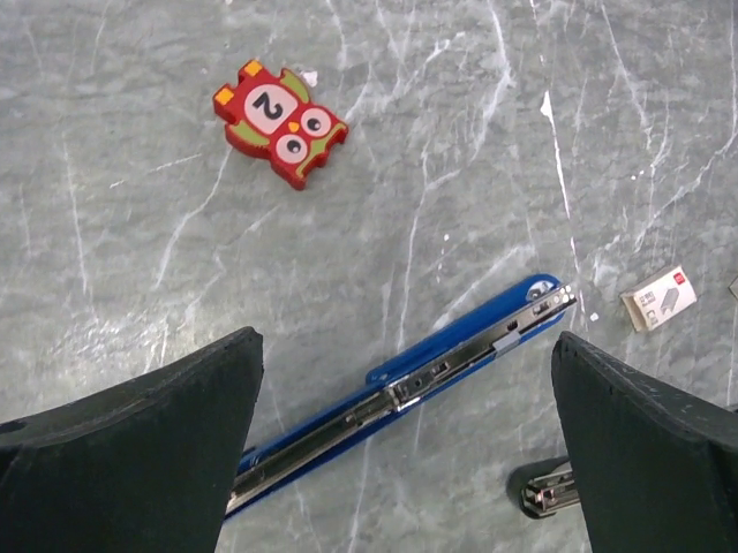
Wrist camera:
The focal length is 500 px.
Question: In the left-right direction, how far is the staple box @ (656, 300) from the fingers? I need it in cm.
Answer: right 17.6 centimeters

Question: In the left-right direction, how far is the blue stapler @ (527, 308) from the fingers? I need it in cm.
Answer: right 6.9 centimeters

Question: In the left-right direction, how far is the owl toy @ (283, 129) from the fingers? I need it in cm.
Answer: left 8.0 centimeters

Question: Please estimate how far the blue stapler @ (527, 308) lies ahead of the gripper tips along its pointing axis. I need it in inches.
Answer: 4.2 inches

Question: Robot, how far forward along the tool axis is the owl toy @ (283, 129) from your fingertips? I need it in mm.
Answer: 172 millimeters

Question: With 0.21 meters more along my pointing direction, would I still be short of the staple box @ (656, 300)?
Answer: no

